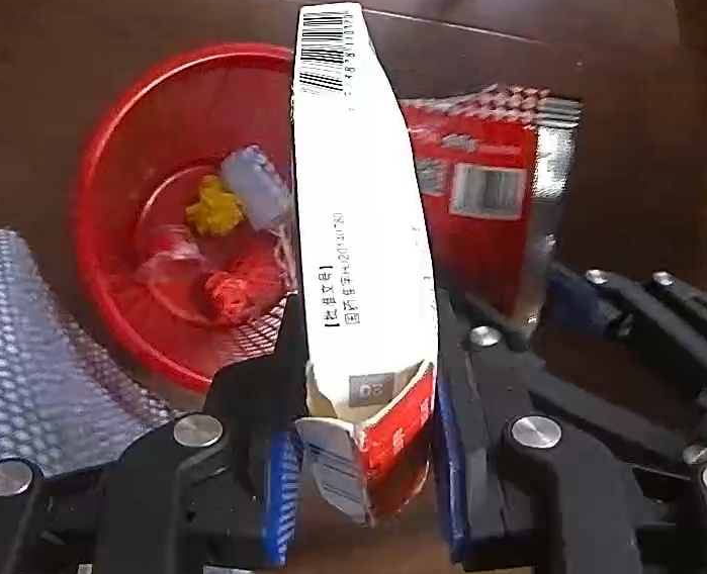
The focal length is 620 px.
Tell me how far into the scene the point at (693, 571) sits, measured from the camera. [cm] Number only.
6.3

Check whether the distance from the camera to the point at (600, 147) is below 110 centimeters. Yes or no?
yes

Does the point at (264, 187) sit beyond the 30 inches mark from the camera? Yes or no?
no

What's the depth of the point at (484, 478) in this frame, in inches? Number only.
3.0

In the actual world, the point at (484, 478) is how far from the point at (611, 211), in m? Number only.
0.677

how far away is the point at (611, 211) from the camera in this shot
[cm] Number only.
68.2

